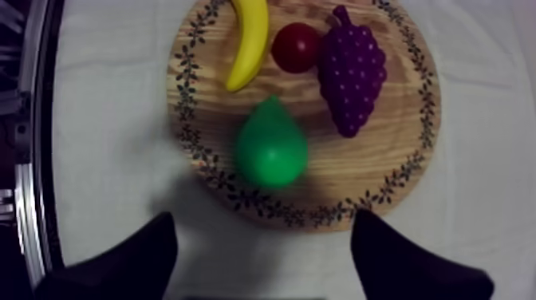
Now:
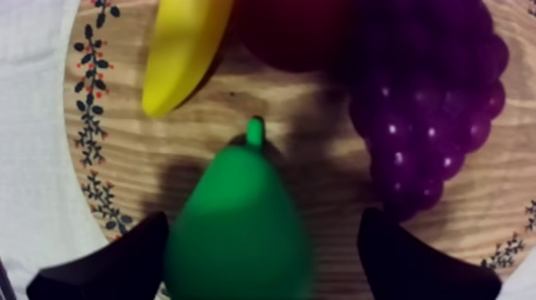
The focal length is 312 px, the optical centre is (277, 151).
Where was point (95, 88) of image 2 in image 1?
[190, 79]
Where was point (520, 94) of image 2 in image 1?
[402, 80]
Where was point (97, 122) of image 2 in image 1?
[191, 96]
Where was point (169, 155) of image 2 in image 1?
[233, 114]
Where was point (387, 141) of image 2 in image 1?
[340, 93]
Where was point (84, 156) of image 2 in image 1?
[180, 116]
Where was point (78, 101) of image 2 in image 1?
[178, 85]
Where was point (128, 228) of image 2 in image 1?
[206, 156]
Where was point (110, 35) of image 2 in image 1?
[199, 52]
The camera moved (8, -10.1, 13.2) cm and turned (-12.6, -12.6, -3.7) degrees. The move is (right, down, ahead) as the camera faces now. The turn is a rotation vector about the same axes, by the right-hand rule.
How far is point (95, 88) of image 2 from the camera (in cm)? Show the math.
In image 1: (190, 79)
Lens distortion: too large to triangulate
Depth ≈ 14.0 cm
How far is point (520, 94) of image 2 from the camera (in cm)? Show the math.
In image 1: (402, 80)
Lens distortion: too large to triangulate
Depth ≈ 12.9 cm
